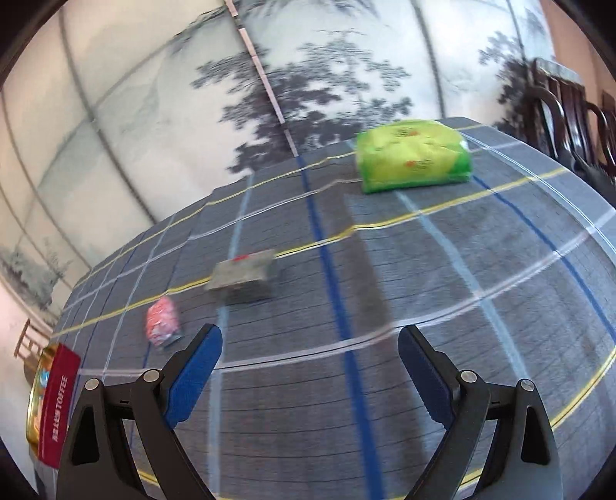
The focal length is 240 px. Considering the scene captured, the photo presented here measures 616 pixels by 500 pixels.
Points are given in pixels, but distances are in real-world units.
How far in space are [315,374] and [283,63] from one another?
607 millimetres

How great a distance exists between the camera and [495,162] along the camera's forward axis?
0.776 feet

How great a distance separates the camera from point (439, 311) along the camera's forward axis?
0.140 meters

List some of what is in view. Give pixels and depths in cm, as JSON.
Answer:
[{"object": "grey packet", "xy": [241, 274], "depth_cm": 19.8}, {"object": "pink packet", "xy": [162, 321], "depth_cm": 19.3}, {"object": "green bag", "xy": [414, 155], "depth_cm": 22.2}]

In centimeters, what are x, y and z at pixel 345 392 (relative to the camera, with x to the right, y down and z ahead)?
(2.2, 8.0, 12.6)

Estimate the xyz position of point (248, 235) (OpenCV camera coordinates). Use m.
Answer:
(-0.075, -0.031, 0.289)

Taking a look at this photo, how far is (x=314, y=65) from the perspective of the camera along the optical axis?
430 mm

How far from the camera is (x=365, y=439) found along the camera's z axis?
0.102m

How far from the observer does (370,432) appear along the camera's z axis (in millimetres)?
104

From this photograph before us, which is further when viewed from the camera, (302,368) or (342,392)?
(302,368)

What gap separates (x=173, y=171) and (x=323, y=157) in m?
0.443

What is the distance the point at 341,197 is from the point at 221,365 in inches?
8.76

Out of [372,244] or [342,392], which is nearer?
[342,392]

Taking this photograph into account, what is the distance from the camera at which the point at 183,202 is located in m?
0.625

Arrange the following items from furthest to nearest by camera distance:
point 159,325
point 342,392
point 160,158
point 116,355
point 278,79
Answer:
point 160,158
point 278,79
point 116,355
point 159,325
point 342,392

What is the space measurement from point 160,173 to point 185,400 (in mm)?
687

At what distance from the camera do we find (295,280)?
0.207 meters

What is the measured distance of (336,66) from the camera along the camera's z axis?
43.9cm
